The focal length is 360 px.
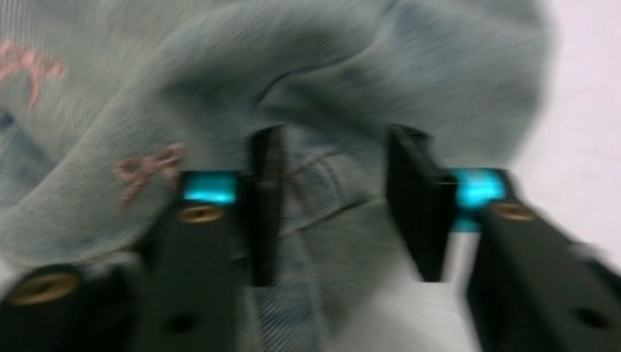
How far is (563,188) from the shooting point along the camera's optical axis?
12.8 centimetres

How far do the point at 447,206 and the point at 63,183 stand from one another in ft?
0.39

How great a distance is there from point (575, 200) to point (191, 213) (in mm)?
127

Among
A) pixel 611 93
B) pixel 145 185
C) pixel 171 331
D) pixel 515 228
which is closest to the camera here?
pixel 171 331

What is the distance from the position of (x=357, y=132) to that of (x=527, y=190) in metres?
0.06

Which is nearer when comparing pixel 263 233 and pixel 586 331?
pixel 586 331

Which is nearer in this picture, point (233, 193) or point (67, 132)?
point (233, 193)

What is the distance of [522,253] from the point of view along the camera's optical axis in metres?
0.07

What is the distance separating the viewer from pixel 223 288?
5.8 centimetres

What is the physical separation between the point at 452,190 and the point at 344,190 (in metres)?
0.05

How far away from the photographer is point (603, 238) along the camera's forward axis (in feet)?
0.39

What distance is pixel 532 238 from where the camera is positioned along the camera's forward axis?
0.231ft

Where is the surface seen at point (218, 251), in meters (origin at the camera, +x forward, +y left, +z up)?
(0.066, 0.017, -0.014)

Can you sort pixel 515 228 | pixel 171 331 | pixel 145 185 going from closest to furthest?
1. pixel 171 331
2. pixel 515 228
3. pixel 145 185

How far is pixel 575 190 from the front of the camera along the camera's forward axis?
0.13 metres

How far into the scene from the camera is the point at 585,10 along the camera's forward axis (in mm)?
175

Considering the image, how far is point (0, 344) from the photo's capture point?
4.9 centimetres

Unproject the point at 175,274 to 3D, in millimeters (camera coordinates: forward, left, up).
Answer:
(60, 23, -17)

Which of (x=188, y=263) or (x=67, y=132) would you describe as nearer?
(x=188, y=263)

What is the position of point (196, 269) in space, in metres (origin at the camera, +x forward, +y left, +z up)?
(0.062, 0.020, -0.016)

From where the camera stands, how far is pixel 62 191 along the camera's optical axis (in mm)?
119

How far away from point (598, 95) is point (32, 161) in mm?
231
